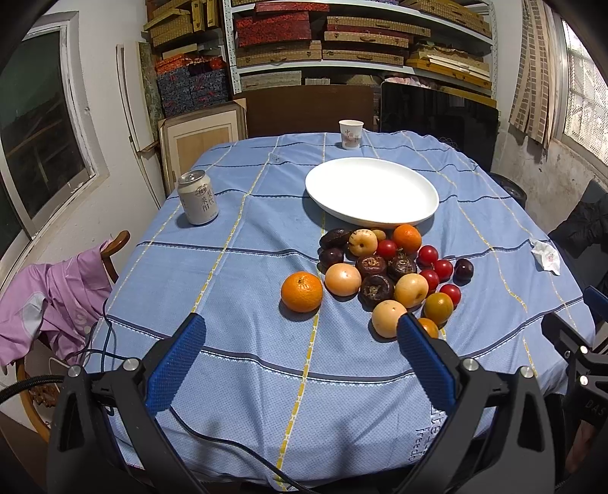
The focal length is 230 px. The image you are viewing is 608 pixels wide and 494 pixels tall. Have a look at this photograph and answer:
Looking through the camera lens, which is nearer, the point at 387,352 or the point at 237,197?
the point at 387,352

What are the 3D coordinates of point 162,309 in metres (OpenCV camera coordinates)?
(-0.188, 0.079, 0.271)

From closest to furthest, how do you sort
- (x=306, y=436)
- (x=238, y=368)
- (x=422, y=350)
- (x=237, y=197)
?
(x=422, y=350), (x=306, y=436), (x=238, y=368), (x=237, y=197)

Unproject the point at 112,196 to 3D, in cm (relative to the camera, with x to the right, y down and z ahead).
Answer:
(-110.3, -32.0, 101.8)

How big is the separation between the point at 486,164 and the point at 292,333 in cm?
195.5

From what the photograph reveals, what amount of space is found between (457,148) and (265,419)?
1.810 meters

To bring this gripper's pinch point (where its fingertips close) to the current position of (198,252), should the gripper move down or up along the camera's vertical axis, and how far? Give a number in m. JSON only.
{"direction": "up", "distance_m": 0.031}

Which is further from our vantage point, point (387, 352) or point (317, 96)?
point (317, 96)

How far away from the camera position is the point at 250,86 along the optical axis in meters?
1.220

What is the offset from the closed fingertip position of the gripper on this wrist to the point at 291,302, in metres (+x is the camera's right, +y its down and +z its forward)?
(-0.009, 0.021, 0.118)

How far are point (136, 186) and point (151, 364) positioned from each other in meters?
1.601

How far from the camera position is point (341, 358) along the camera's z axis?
218 millimetres

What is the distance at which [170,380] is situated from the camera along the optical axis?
0.224ft

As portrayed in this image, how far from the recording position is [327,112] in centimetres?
128.6

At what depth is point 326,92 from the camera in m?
1.210

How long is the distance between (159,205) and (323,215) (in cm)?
156.2

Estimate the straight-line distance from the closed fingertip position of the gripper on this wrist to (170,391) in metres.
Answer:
0.083

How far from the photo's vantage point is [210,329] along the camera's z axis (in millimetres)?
250

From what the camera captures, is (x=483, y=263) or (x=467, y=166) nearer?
(x=483, y=263)

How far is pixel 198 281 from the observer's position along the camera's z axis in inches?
12.12

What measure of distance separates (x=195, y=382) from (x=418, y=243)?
12.97 inches

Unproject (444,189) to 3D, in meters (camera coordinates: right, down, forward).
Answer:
(0.327, -0.138, 0.444)

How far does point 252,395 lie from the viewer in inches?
7.46

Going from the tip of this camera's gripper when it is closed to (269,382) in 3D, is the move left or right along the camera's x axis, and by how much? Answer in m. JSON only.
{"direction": "left", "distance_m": 0.030}

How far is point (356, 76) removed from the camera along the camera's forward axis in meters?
1.193

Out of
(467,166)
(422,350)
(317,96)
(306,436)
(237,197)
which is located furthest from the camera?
(317,96)

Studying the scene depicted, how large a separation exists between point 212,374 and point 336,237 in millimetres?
227
